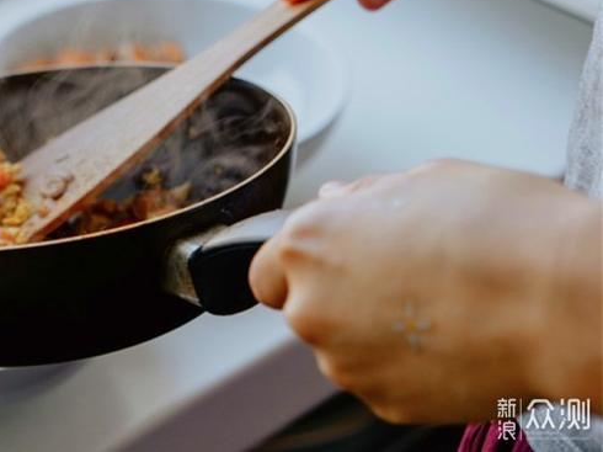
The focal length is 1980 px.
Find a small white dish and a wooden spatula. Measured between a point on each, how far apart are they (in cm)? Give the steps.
Small white dish: at (193, 33), depth ≈ 108.4 cm
Wooden spatula: at (164, 102), depth ≈ 85.2 cm
Gap in the image plane ≈ 3.9 cm
Depth gap = 108.4 - 85.2 = 23.2 cm
Distance = sqrt(gap in the image plane^2 + depth gap^2) = sqrt(3.9^2 + 23.2^2) = 23.5 cm
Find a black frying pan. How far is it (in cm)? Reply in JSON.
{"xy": [54, 270], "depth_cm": 75.2}
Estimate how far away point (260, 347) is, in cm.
91.4
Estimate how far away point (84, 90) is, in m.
0.91
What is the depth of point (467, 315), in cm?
66.4
